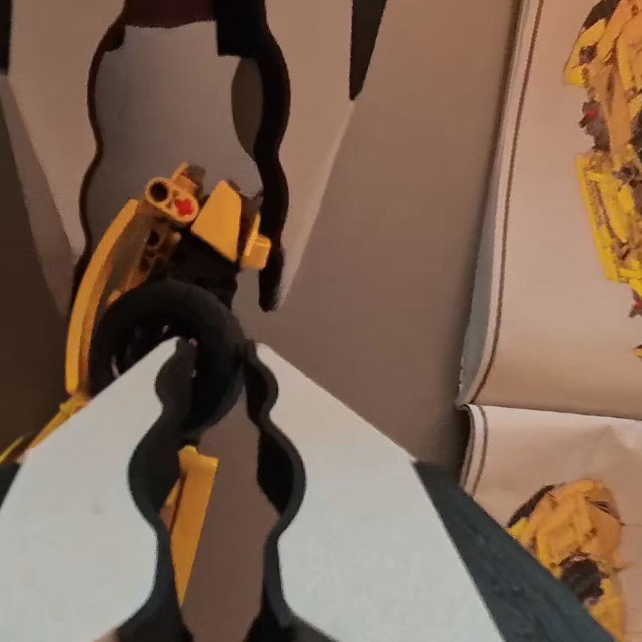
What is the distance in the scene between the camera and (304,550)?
7.6 cm

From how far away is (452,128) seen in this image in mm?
328

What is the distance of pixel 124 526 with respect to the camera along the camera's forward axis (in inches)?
2.99

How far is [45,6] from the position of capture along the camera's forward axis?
13.5 centimetres

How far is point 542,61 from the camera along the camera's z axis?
0.341 metres

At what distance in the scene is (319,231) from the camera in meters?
0.303

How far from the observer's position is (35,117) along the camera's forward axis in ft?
0.458

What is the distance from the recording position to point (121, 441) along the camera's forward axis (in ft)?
0.306

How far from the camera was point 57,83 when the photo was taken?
0.140 metres
